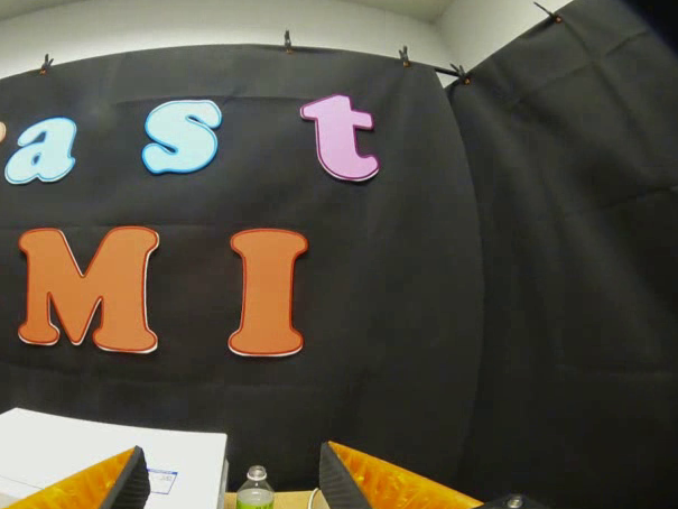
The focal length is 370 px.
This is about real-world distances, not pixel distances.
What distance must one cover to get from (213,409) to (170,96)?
2.841 feet

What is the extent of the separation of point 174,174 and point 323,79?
20.20 inches

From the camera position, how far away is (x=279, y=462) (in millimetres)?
687

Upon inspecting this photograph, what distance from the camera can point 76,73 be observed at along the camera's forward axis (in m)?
0.71

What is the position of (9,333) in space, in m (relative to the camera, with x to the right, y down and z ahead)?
(-0.767, 0.201, 0.565)

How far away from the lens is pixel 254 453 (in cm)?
67.4

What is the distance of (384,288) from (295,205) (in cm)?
29.2

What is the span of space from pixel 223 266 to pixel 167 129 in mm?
405

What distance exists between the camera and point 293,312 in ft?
2.47

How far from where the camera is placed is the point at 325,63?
91.1 cm

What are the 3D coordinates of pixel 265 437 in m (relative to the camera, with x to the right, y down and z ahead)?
(-0.139, 0.457, 0.687)

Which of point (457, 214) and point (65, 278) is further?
point (457, 214)

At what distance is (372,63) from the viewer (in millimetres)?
972

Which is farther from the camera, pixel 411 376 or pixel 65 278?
pixel 411 376

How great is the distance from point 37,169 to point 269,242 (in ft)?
2.09

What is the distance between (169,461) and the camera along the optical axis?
365 millimetres

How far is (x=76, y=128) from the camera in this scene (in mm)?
692

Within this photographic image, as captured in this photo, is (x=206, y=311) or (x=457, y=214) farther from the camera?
(x=457, y=214)

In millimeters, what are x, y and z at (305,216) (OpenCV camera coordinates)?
(-72, -95, 796)

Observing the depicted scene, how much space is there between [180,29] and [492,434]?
158.6 cm

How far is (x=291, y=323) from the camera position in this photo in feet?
2.45
